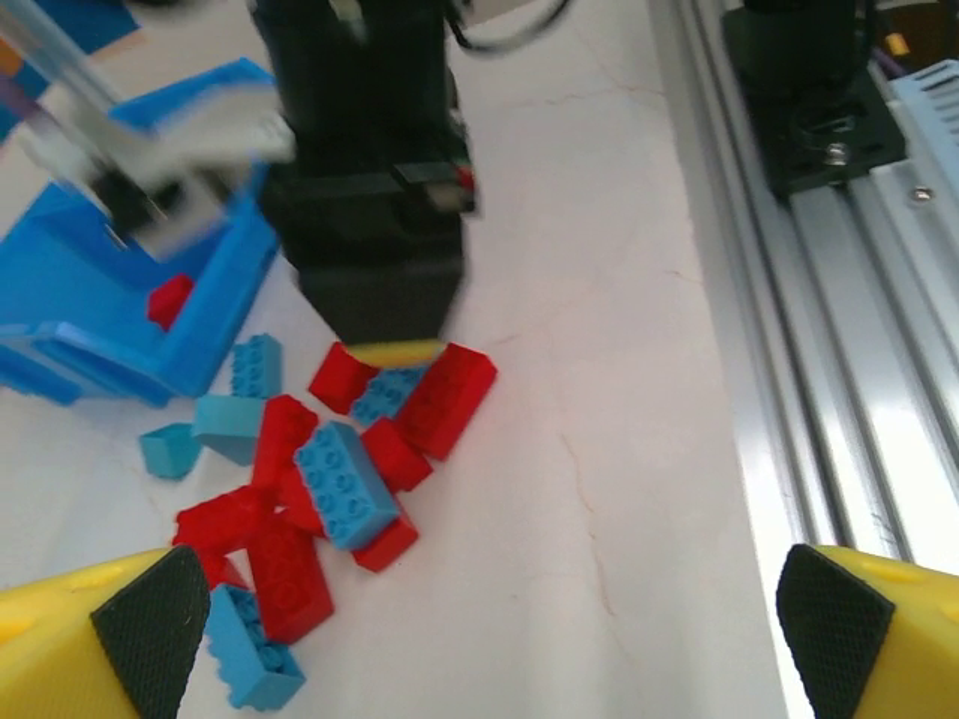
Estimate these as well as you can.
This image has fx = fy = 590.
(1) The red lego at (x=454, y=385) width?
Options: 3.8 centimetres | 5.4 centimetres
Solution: 3.8 centimetres
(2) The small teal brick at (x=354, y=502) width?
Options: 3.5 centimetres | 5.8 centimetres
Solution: 3.5 centimetres
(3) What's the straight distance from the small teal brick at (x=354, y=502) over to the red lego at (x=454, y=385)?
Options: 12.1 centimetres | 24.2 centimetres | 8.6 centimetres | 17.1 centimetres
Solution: 8.6 centimetres
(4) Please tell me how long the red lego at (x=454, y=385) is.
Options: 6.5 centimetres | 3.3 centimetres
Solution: 6.5 centimetres
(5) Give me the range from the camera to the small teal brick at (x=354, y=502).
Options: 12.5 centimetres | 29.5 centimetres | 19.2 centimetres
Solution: 29.5 centimetres
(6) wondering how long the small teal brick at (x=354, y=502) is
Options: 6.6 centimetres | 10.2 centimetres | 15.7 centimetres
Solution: 6.6 centimetres
